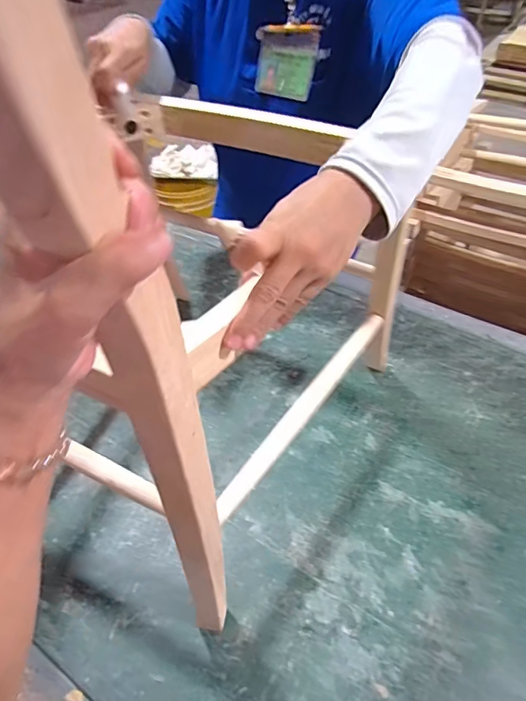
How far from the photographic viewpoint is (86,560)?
2.131ft

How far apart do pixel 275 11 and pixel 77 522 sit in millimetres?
773

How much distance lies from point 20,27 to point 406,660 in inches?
25.67

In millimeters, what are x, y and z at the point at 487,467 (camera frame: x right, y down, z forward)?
(334, 174, 724)

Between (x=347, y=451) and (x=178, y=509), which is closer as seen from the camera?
(x=178, y=509)

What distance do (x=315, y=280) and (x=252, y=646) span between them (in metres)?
0.451

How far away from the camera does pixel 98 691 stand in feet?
1.787

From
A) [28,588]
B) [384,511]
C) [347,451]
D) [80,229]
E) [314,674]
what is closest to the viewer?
[80,229]

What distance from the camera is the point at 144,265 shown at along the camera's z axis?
210mm

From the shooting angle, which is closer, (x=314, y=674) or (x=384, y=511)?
(x=314, y=674)

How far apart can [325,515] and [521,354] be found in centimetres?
47.3

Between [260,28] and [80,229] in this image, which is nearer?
[80,229]

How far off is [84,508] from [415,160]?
2.016 ft

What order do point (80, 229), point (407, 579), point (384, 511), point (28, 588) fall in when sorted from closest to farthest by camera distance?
1. point (80, 229)
2. point (28, 588)
3. point (407, 579)
4. point (384, 511)

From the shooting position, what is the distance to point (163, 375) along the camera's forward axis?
299 millimetres

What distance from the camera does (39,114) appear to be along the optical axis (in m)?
0.153

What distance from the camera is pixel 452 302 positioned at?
4.467ft

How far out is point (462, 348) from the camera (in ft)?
2.904

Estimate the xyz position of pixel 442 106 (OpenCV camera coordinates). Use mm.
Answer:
(157, -213, 426)

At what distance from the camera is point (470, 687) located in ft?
1.766

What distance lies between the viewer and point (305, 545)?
655 mm

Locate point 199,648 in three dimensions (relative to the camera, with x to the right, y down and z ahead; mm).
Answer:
(-75, 350, 573)

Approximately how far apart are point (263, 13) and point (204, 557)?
0.735 metres
